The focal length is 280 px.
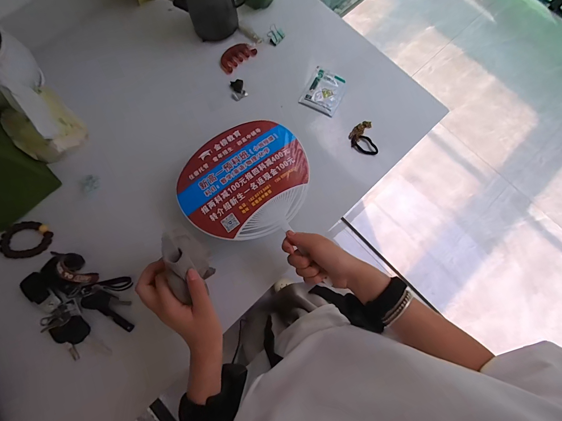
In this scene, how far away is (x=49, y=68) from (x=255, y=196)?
50.8 centimetres

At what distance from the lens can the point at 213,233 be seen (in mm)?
454

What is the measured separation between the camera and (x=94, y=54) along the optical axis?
2.014 feet

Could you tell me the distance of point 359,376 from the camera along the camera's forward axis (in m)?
0.292

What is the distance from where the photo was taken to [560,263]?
1.429 m

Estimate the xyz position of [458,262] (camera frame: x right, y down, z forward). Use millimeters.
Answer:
(896, 260, 1427)

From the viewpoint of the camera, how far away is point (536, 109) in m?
1.707

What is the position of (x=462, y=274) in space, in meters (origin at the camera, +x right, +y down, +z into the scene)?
(0.908, 0.321, 1.414)

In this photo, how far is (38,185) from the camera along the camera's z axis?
0.497 metres

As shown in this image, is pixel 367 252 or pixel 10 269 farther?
pixel 367 252

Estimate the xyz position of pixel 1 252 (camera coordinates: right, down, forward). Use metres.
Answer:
(-0.481, 0.073, 0.488)

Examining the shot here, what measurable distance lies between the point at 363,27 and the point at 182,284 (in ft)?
6.387

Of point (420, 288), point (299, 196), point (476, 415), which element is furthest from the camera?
point (420, 288)

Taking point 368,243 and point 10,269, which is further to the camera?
point 368,243

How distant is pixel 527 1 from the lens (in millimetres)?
1717

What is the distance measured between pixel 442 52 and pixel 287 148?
1691mm

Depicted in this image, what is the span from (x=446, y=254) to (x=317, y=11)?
4.197ft

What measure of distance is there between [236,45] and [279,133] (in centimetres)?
26.1

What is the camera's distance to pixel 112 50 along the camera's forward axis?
2.070 ft

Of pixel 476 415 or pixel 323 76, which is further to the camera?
pixel 323 76

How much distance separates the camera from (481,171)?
4.971ft

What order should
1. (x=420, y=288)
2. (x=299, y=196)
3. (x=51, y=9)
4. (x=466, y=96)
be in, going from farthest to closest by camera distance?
(x=466, y=96), (x=420, y=288), (x=51, y=9), (x=299, y=196)

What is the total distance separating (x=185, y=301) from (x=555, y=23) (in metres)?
2.517
